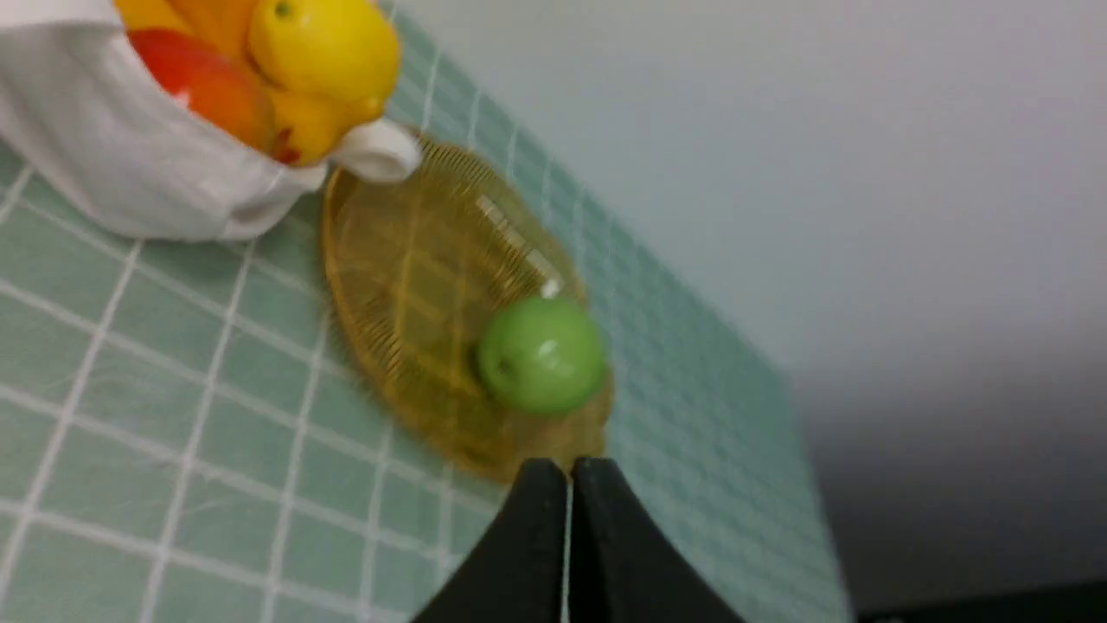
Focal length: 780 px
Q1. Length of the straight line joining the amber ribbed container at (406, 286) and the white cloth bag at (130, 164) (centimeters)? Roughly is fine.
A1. 16cm.

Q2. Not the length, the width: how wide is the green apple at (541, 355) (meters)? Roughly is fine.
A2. 0.07m.

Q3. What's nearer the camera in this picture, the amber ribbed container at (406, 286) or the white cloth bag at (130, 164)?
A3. The white cloth bag.

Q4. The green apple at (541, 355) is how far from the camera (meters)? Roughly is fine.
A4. 0.40m.

